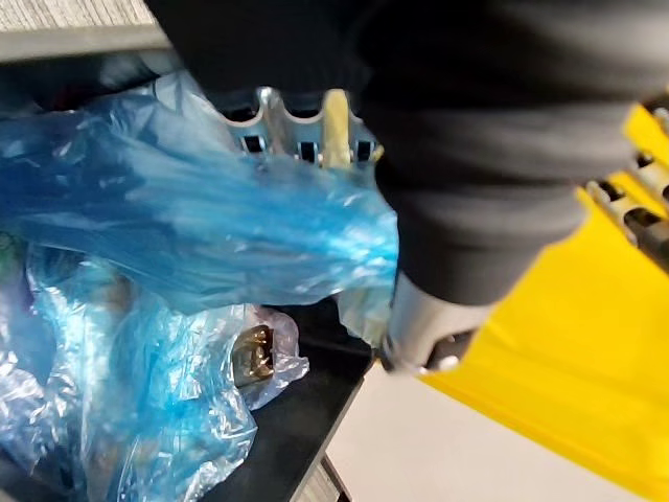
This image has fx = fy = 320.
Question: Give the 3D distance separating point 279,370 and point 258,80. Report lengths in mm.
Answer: ~304 mm

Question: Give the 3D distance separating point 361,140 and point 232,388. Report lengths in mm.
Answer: ~253 mm

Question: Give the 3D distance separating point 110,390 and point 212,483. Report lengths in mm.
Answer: ~116 mm

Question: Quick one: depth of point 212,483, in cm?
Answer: 26.3 cm or so.

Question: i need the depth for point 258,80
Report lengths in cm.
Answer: The depth is 6.7 cm.

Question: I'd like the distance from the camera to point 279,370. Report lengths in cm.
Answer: Looks like 32.6 cm.

